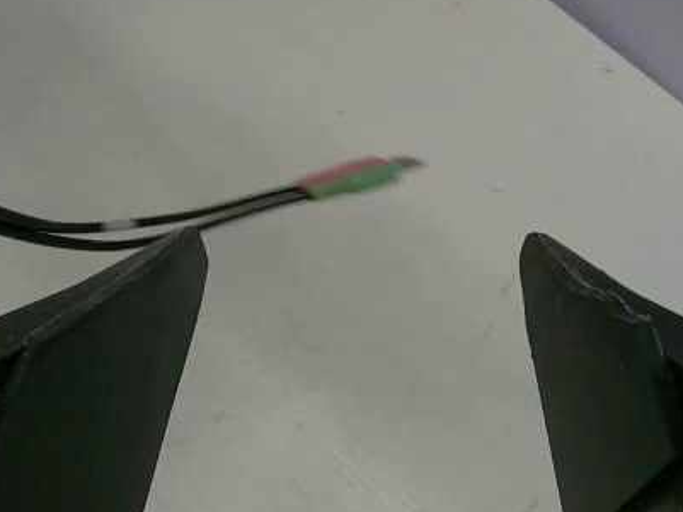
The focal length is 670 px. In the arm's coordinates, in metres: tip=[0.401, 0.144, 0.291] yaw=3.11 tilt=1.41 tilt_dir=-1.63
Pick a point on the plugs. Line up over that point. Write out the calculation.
Plugs: pixel (355, 176)
Where the gripper would land: (287, 433)
Gap right in the image ≈ 0.032 m
Gap up in the image ≈ 0.166 m
Image right, in the arm's axes = (cos(yaw), sin(yaw)) = (cos(3.11), sin(3.11)) = (-1.000, 0.032)
Image up, in the arm's axes = (-sin(yaw), cos(yaw)) = (-0.032, -1.000)
Move = gap right · image right + gap up · image up = 0.032 · (-1.000, 0.032) + 0.166 · (-0.032, -1.000) = (-0.037, -0.165) m
New position = tip + move = (0.401, 0.144) + (-0.037, -0.165) = (0.364, -0.021) m
Length of the move = √((-0.037)² + (-0.165)²) = 0.169 m
Already lined up (within 0.02 m)? 0.169 ≥ 0.02, so no
